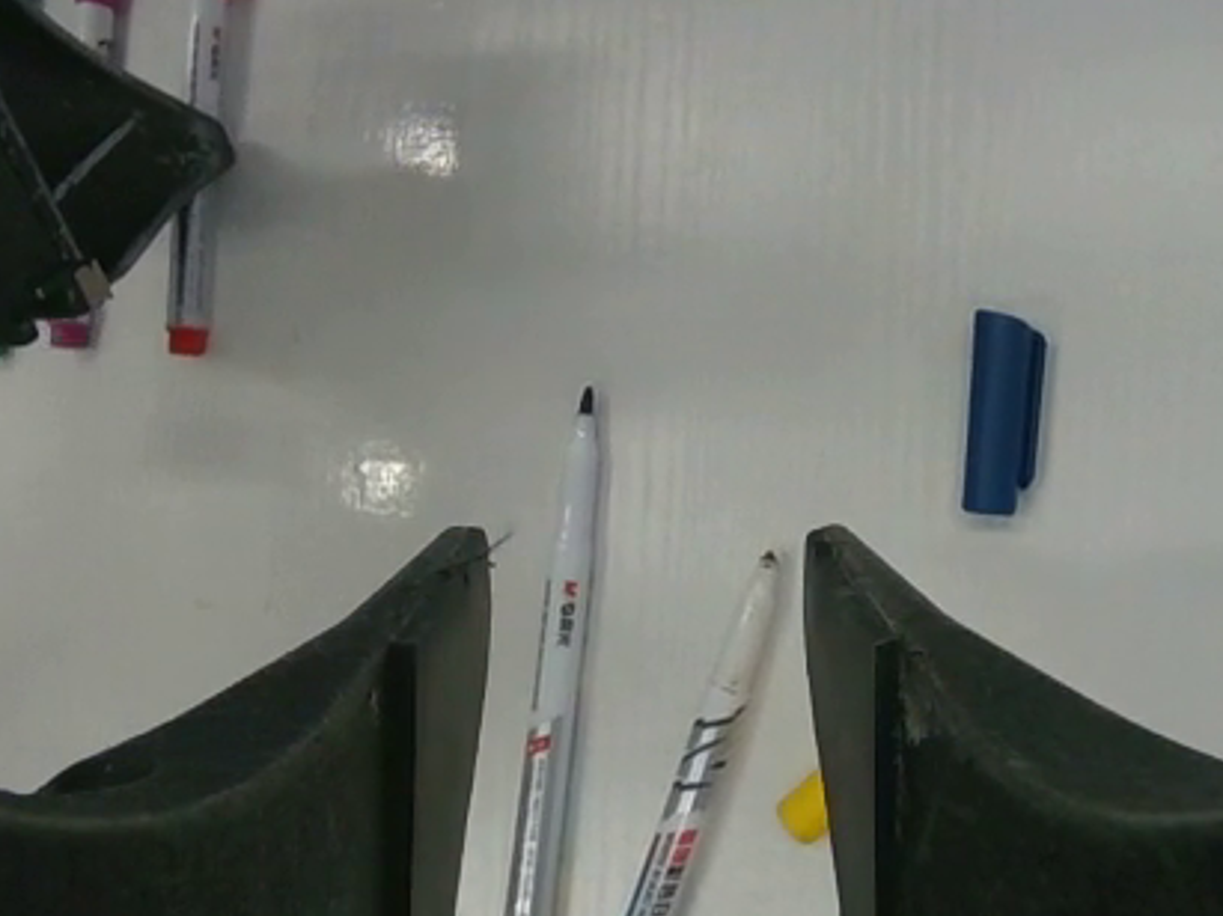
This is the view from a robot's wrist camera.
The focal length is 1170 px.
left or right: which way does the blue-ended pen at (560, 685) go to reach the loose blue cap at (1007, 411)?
right
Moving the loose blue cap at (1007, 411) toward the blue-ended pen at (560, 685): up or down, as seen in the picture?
down
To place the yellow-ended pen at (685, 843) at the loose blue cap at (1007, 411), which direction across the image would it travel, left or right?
right
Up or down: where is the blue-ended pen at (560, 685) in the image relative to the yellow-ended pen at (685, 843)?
up
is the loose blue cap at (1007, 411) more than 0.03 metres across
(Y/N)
N
